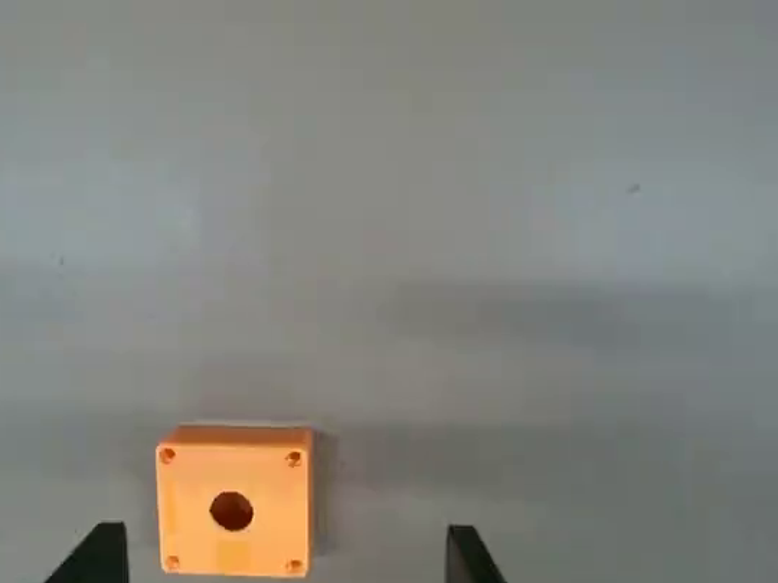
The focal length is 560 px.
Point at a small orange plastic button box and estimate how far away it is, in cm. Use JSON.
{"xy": [232, 482], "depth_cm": 27.5}
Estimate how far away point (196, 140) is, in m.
0.28
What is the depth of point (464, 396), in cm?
29.6
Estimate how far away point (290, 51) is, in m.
0.27
